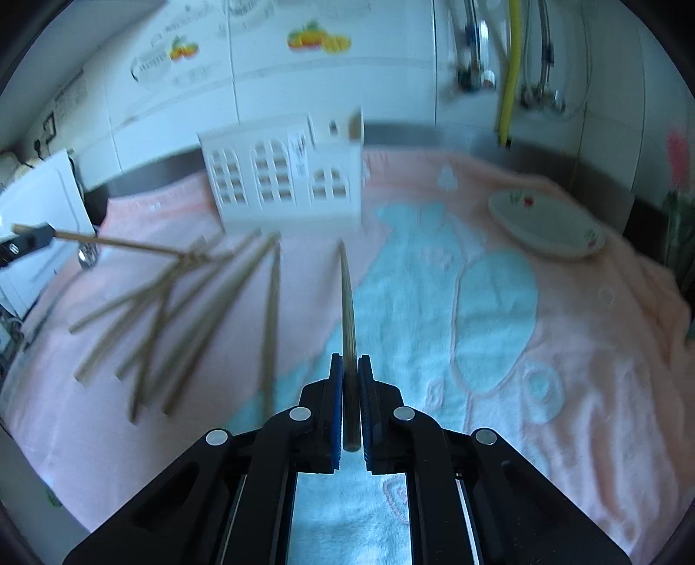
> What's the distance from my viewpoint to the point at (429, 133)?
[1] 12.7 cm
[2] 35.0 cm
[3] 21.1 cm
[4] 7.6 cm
2
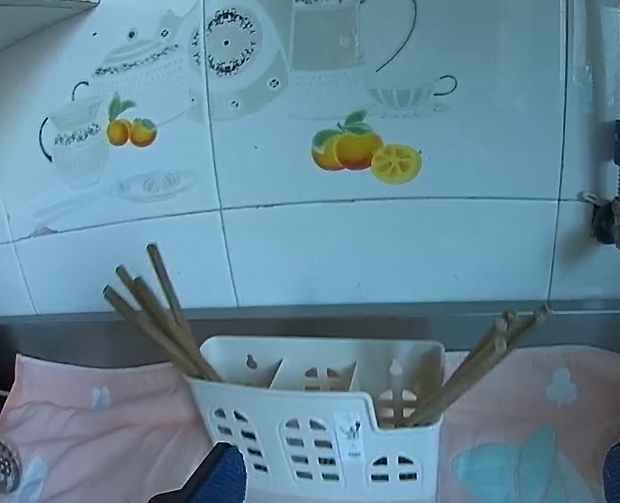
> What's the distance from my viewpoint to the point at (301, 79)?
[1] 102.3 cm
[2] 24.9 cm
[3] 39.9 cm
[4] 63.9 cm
3
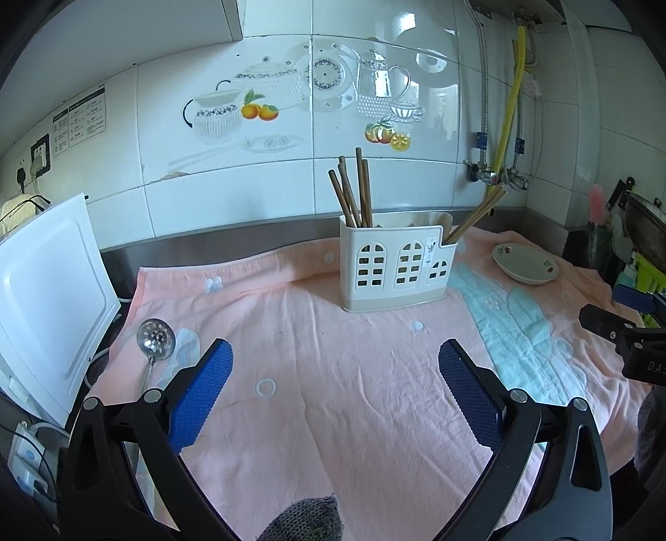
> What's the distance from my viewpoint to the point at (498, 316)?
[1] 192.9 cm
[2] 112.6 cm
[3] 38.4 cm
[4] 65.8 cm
3
